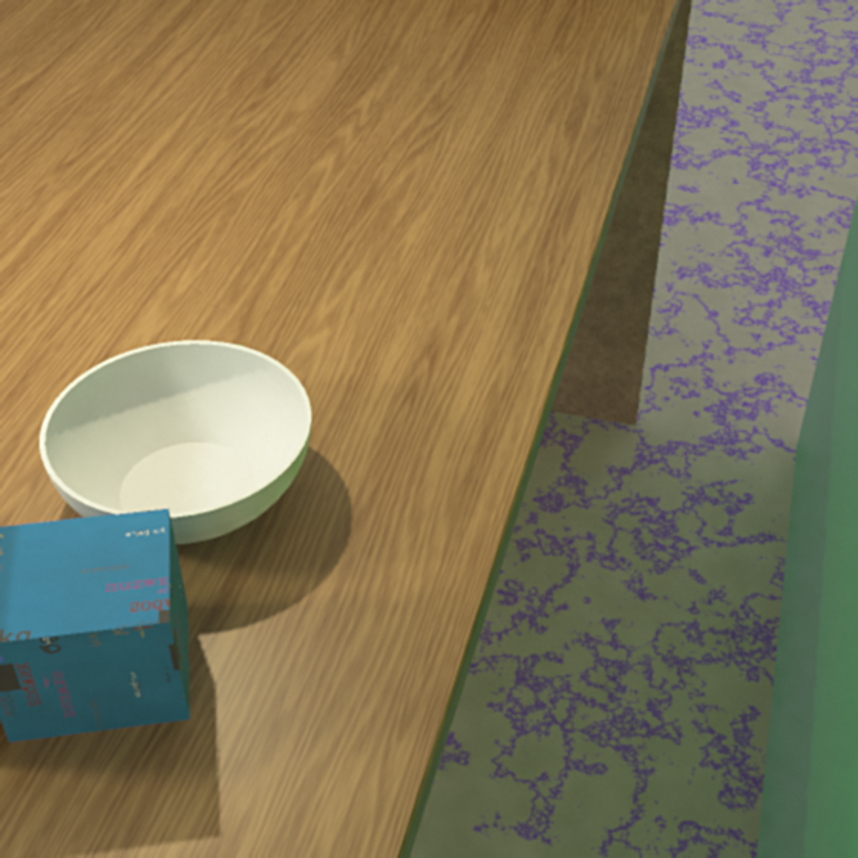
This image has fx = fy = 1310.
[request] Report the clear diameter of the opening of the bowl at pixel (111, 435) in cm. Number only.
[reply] 18.1
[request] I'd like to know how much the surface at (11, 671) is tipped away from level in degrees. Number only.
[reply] 90
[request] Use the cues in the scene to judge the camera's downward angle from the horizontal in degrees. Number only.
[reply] 41
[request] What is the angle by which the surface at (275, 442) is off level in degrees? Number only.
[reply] 46
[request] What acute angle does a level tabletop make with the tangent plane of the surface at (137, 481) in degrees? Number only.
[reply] 0
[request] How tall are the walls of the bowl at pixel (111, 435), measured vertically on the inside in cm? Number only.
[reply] 6.3
